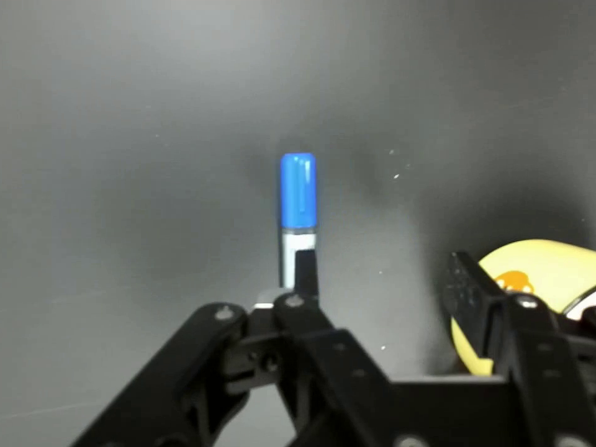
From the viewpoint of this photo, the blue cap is 9 inches away.
